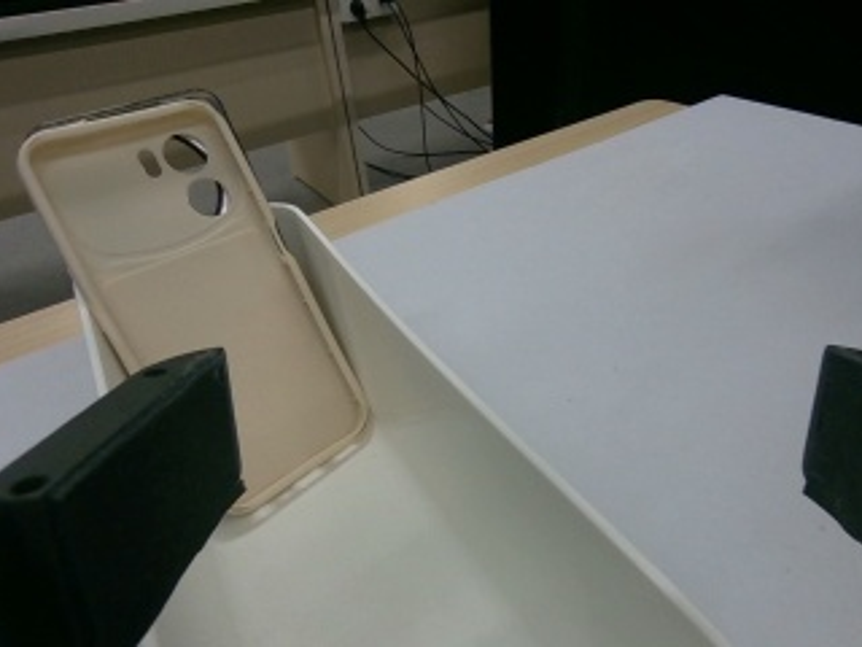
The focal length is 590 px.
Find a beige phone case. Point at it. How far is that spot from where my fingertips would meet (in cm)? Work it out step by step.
Where the fingertips would meet: at (523, 362), depth ≈ 11.4 cm
Beige phone case: at (138, 179), depth ≈ 24.3 cm
Forward = object depth - fingertip depth = 24.3 - 11.4 = 12.9 cm
Right of the fingertips ≈ -14.9 cm
Down from the fingertips ≈ -6.8 cm
Total distance = sqrt(forward^2 + right^2 + down^2) = sqrt(12.9^2 + (-14.9)^2 + (-6.8)^2) = 20.8 cm
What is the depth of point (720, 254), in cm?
39.8
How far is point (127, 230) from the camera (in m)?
0.240
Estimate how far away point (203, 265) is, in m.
0.254
